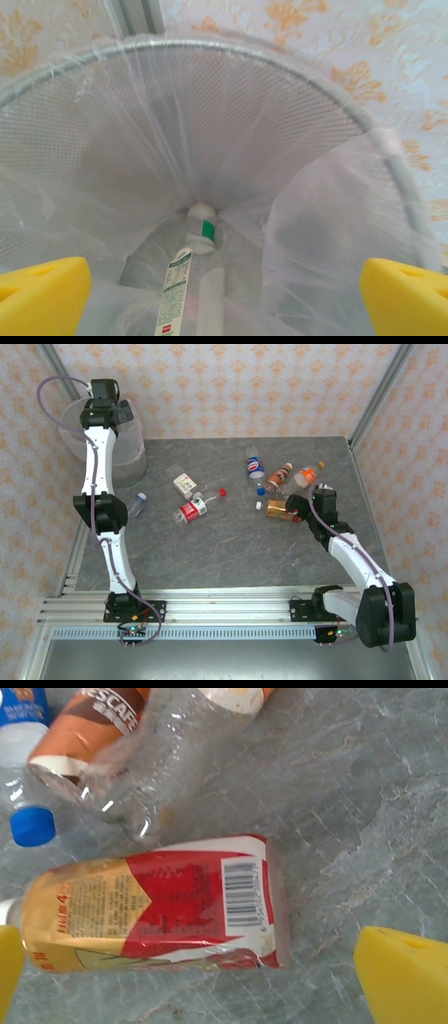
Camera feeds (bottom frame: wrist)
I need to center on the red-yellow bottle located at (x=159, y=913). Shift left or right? left
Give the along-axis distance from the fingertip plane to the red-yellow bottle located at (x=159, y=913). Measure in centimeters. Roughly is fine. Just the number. 5
